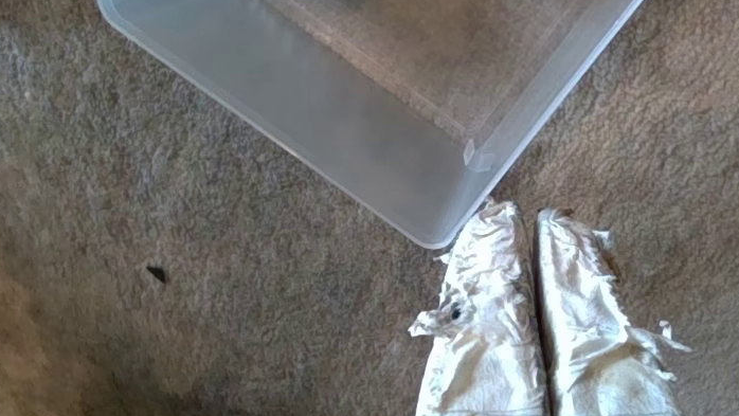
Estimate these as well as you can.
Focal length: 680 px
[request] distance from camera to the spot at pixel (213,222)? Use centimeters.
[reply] 46.5 cm
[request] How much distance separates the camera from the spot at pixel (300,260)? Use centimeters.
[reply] 45.1 cm
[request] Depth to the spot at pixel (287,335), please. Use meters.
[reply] 0.491 m
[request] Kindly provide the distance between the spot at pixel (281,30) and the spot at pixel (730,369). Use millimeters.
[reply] 314 mm
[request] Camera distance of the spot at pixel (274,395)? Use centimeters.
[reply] 52.9 cm
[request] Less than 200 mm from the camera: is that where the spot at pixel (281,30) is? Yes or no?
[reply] no
